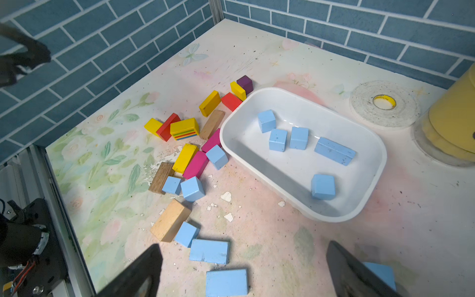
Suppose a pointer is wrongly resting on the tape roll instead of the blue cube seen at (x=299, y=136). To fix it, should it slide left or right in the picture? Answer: Left
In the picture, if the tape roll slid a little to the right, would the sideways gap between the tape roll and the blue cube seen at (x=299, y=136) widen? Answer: Yes
